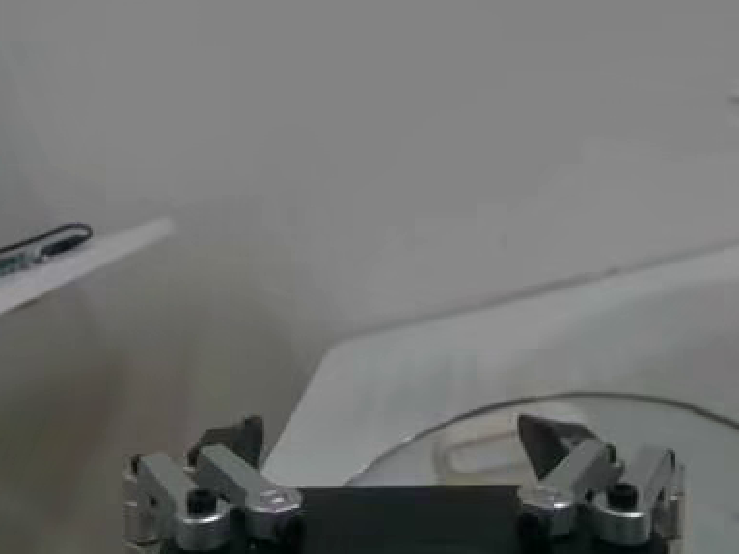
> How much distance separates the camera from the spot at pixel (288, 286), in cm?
78.2cm.
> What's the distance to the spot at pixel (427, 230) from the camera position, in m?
0.733m.
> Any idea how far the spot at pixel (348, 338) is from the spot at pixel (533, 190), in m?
0.283m.
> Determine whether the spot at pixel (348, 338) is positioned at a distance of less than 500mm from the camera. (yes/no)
No.
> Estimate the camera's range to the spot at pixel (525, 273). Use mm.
729mm.
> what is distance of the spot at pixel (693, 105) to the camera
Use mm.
650mm.
